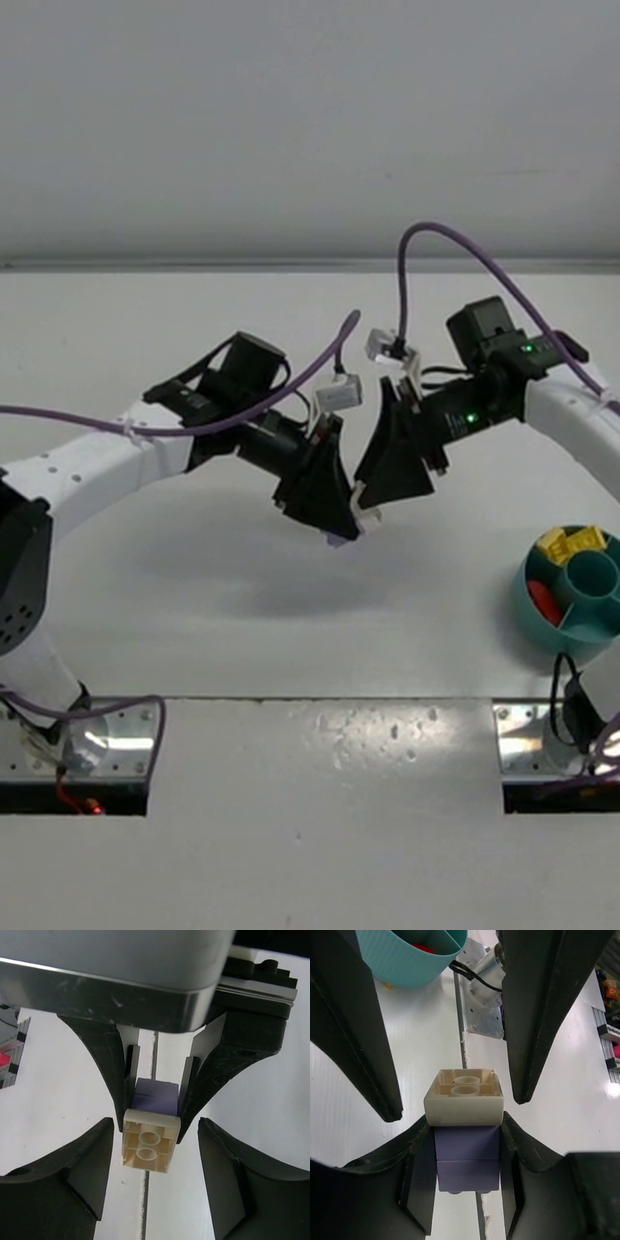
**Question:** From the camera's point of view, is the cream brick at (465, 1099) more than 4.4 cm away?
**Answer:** yes

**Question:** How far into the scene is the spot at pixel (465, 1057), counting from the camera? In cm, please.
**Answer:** 40.5 cm

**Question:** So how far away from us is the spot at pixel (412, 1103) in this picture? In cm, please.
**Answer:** 33.4 cm

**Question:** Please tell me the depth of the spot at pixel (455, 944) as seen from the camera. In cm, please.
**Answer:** 32.4 cm

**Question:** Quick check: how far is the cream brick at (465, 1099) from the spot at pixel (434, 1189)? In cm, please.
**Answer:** 5.2 cm

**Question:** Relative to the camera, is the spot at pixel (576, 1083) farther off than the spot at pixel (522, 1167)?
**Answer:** yes

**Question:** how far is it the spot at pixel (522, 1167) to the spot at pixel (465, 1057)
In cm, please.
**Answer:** 34.6 cm

